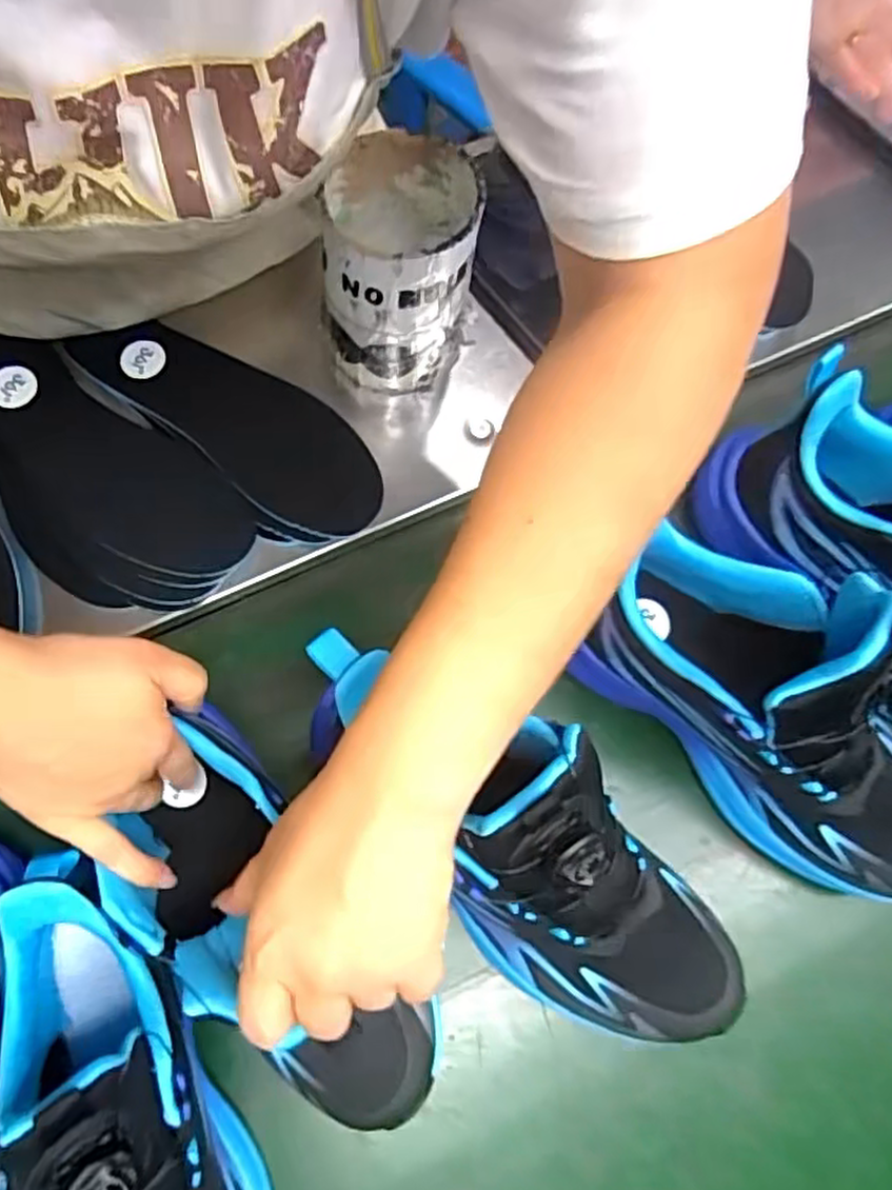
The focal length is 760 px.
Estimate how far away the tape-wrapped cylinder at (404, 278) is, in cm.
42.2
